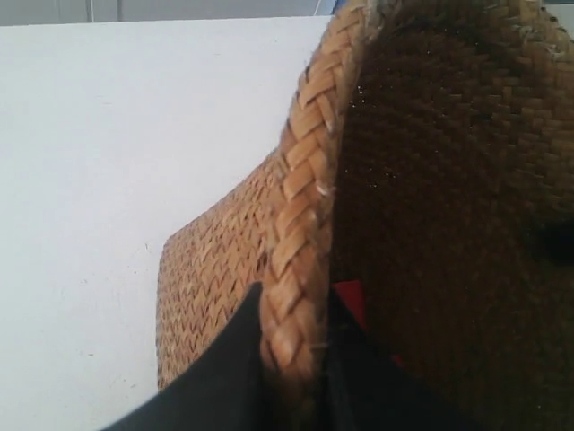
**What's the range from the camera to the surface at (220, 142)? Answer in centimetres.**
51.7 cm

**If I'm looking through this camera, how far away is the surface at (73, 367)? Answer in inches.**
13.0 in

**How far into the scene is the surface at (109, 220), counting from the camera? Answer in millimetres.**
414 mm

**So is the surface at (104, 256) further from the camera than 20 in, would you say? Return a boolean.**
False

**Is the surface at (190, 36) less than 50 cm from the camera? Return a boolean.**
False

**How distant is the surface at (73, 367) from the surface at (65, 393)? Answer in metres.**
0.019 m

